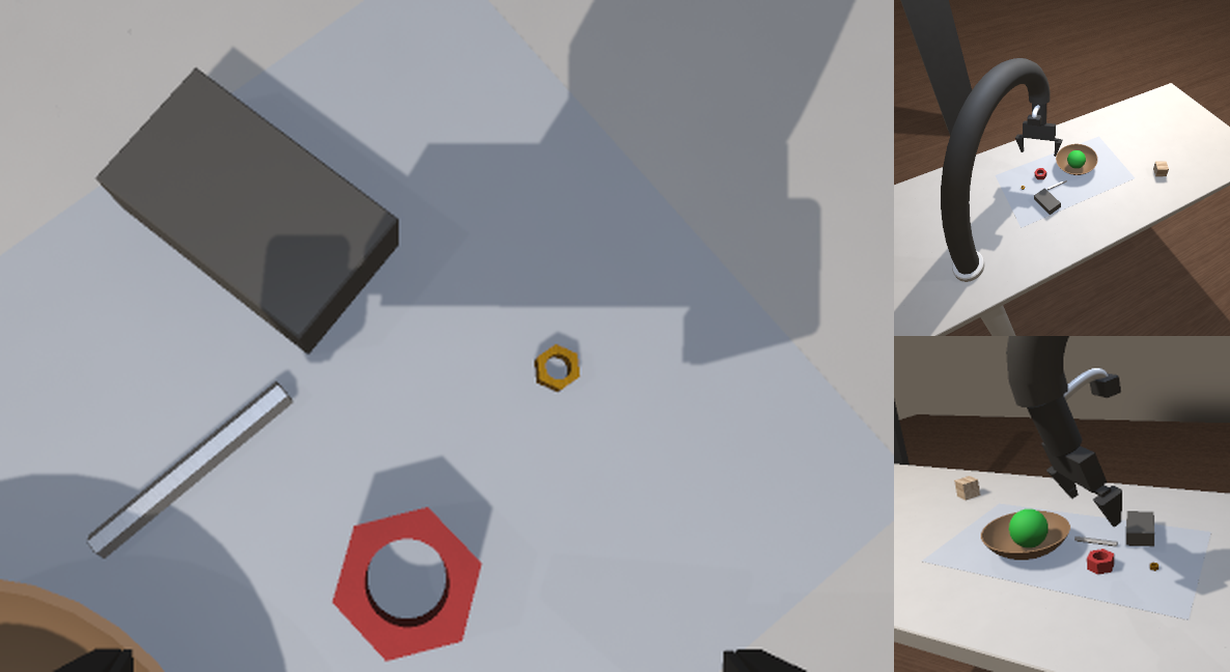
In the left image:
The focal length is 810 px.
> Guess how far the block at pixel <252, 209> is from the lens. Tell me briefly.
Somewhere near 24.6 centimetres.
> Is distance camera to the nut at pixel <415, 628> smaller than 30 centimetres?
Yes.
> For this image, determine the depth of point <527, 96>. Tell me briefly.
Close to 28.8 centimetres.
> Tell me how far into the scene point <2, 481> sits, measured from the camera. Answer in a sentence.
The depth is 24.9 centimetres.
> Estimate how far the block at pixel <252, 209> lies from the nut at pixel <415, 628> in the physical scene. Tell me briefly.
About 13.3 centimetres apart.
